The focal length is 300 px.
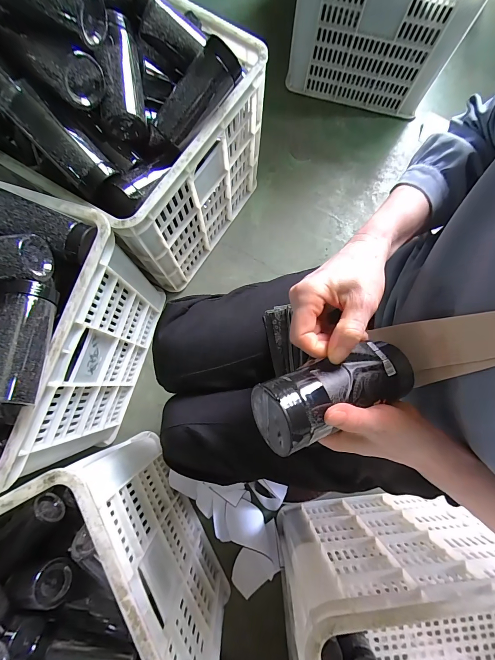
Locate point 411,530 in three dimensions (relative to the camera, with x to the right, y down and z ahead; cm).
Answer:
(29.9, 36.7, 55.3)

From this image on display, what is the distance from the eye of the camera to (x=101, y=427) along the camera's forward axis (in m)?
0.64

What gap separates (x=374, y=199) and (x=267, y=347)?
66.6 cm

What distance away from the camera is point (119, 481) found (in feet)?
1.62

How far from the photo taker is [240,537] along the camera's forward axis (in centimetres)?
64.0

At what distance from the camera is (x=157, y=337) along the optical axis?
1.430 ft

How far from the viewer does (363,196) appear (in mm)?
852

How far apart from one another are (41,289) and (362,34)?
0.93 metres

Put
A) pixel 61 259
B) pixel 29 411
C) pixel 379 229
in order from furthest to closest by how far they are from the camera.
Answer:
1. pixel 61 259
2. pixel 29 411
3. pixel 379 229

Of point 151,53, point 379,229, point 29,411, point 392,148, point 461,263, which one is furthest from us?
point 392,148

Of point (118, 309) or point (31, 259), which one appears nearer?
point (31, 259)

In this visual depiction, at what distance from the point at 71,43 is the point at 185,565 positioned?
2.726 ft

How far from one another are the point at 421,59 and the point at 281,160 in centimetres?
40.8

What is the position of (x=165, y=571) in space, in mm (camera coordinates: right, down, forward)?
(-131, 389, 490)

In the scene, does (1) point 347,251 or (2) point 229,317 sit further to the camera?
(2) point 229,317

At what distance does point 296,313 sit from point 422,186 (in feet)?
0.64

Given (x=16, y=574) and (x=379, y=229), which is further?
(x=16, y=574)

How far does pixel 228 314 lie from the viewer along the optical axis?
423mm

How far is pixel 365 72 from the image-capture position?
0.81 m

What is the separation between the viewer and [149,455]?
65.3 cm

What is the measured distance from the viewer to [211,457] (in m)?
0.41

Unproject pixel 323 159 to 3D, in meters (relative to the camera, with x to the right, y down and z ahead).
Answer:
(0.221, -0.498, 0.873)

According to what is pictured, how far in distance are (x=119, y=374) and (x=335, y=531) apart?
53.9cm
